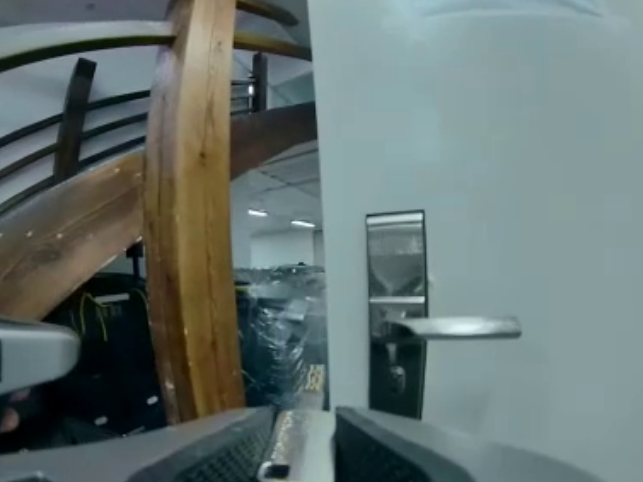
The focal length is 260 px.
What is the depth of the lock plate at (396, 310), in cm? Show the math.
Actual size ≈ 6.7 cm
Edge pixels: (368, 315), (426, 314)
Size in pixels = √((426 − 368)² + (315 − 314)²) = 58 px
Depth = focal length × actual size / size in pixels = 260 × 6.7 / 58 = 30.0 cm
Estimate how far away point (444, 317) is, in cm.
26.9
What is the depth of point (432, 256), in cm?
27.1
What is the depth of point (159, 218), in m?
0.495
